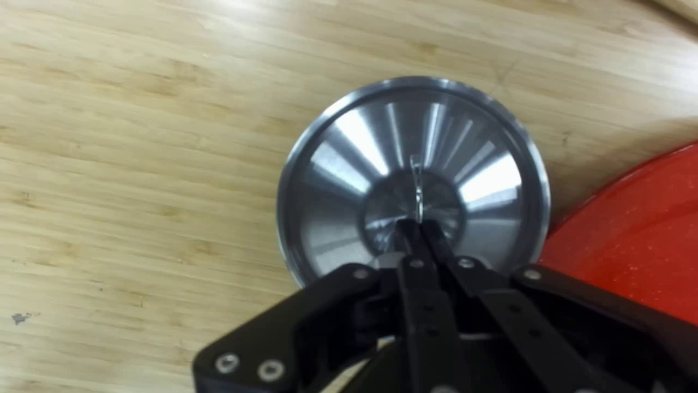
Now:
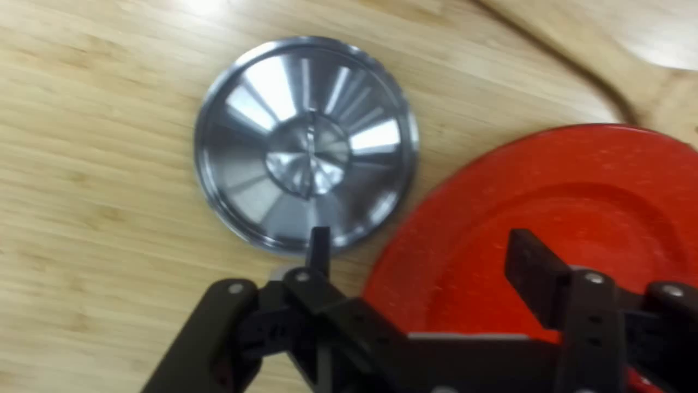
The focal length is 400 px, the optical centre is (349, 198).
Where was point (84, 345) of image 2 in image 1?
[182, 375]
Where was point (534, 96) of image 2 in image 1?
[683, 91]
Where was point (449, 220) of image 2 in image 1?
[577, 242]
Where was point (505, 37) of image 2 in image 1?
[649, 21]
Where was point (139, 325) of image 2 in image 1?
hidden
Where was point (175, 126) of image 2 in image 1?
[264, 152]
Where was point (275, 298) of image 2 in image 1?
on the gripper
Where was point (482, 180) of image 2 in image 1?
[619, 196]
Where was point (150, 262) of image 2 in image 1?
[243, 294]
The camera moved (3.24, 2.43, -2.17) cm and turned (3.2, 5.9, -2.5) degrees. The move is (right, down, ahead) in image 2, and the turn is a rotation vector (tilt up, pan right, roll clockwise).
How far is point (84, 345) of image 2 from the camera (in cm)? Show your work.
In image 1: (182, 375)
Lens distortion: small
Corrected for the turn = (182, 375) rotated by (-3.2, -5.9, 2.5) degrees = (117, 404)
Parallax in y = 404 - 345 = 59 px
Pixels from centre = 404 - 198 = 206 px
Depth = (focal length * move down - pixels from centre * move ahead) / parallax = (400 * 2.43 - 206 * (-2.17)) / 59 = (972 - (-447.02)) / 59 = 1419.02 / 59 = 24.1 cm
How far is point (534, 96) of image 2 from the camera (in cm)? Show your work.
In image 1: (683, 91)
Lens distortion: small
Corrected for the turn = (683, 91) rotated by (-3.2, -5.9, 2.5) degrees = (619, 134)
Parallax in x = 619 - 534 = 85 px
Pixels from centre = 619 - 349 = 270 px
Depth = (focal length * move right - pixels from centre * move ahead) / parallax = (400 * 3.24 - 270 * (-2.17)) / 85 = (1296 - (-585.9)) / 85 = 1881.9 / 85 = 22.1 cm
